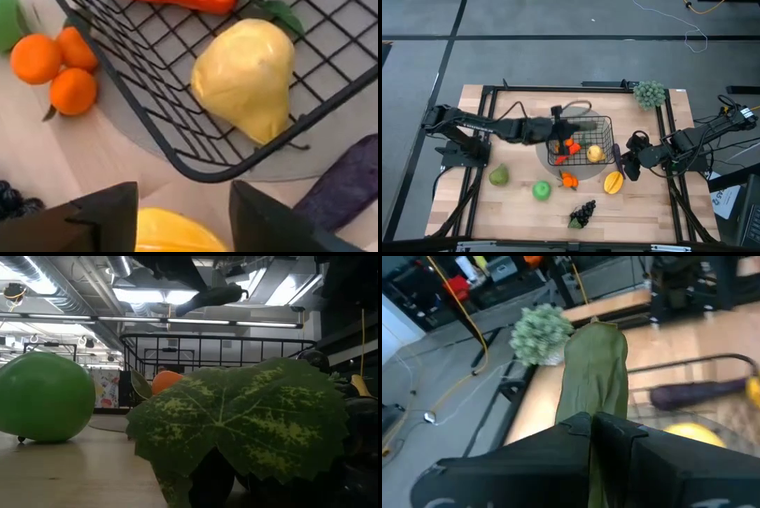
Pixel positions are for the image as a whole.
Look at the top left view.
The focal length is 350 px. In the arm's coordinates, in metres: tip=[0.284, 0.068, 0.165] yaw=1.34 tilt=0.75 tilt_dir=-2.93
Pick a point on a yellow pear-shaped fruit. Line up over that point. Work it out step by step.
Yellow pear-shaped fruit: pixel (244, 77)
Where the gripper would land: (243, 229)
Error right in the picture ≈ 0.015 m
Error up in the picture ≈ 0.089 m
Picture right, in the arm's axes = (cos(yaw), sin(yaw)) = (cos(1.34), sin(1.34)) = (0.229, 0.973)
Picture up, in the arm's axes = (-sin(yaw), cos(yaw)) = (-0.973, 0.229)
Move = error right · picture right + error up · picture up = 0.015 · (0.229, 0.973) + 0.089 · (-0.973, 0.229) = (-0.083, 0.035) m
Goal = tip + move = (0.284, 0.068) + (-0.083, 0.035) = (0.201, 0.103) m
Length of the move = √((-0.083)² + 0.035²) = 0.090 m
Lined up to begin with (within 0.02 m)? 0.090 ≥ 0.02, so no
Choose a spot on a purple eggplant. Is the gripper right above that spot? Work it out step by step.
Purple eggplant: pixel (342, 191)
Where the gripper would land: (243, 229)
Error right in the picture ≈ 0.064 m
Error up in the picture ≈ 0.020 m
Picture right, in the arm's axes = (cos(yaw), sin(yaw)) = (cos(1.34), sin(1.34)) = (0.229, 0.973)
Picture up, in the arm's axes = (-sin(yaw), cos(yaw)) = (-0.973, 0.229)
Move = error right · picture right + error up · picture up = 0.064 · (0.229, 0.973) + 0.020 · (-0.973, 0.229) = (-0.005, 0.067) m
Goal = tip + move = (0.284, 0.068) + (-0.005, 0.067) = (0.279, 0.135) m
Length of the move = √((-0.005)² + 0.067²) = 0.067 m
Lined up (within 0.02 m)? 0.067 ≥ 0.02, so no
